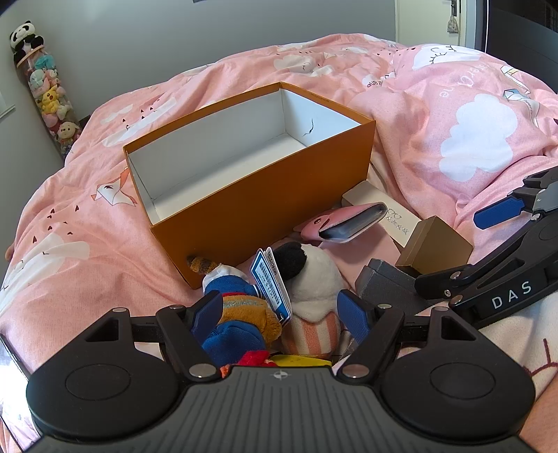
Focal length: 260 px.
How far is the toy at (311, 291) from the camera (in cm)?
23.3
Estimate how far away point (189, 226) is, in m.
0.231
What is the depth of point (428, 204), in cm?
31.2
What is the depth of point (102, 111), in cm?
76.1
